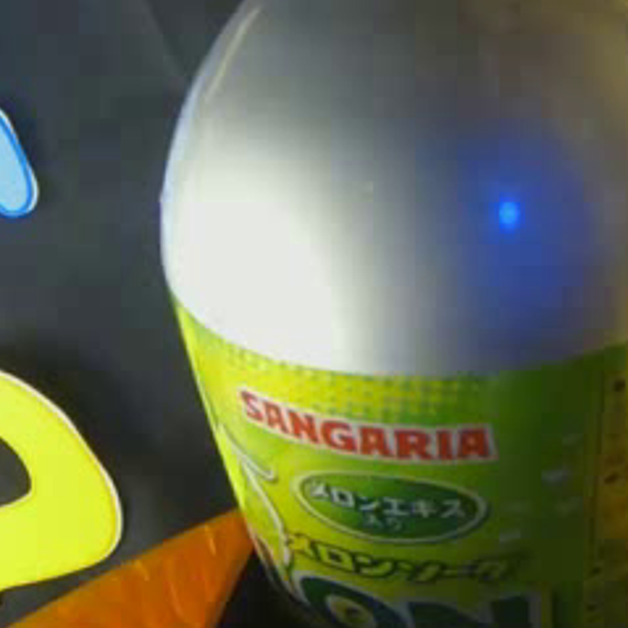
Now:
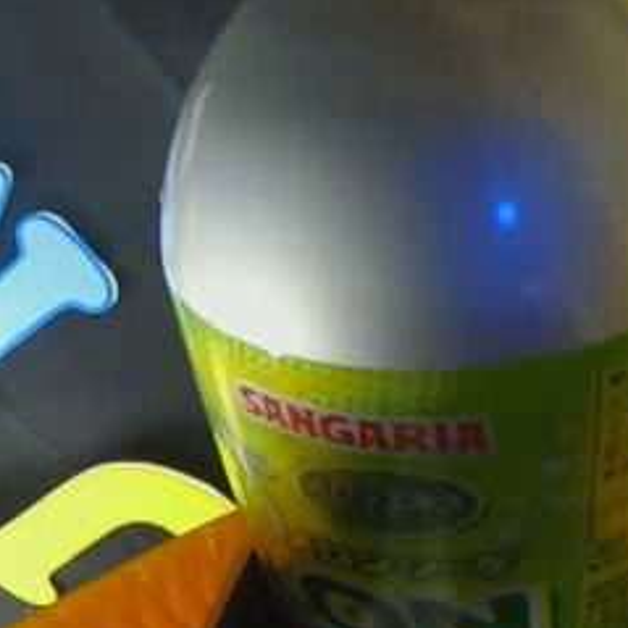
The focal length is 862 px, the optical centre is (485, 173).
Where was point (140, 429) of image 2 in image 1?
[16, 340]
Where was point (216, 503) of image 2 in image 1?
[55, 429]
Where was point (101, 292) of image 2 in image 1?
[20, 197]
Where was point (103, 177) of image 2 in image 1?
[60, 88]
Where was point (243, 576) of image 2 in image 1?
on the gripper
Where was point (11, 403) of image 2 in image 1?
out of view
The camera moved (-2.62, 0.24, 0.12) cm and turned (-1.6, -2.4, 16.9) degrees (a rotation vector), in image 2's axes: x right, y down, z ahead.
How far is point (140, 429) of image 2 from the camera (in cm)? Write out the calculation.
Match in image 1: (16, 340)
Lens distortion: too large to triangulate
Estimated depth ≈ 69.6 cm
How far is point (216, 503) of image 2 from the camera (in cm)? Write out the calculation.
Match in image 1: (55, 429)
Lens distortion: too large to triangulate
Estimated depth ≈ 71.4 cm
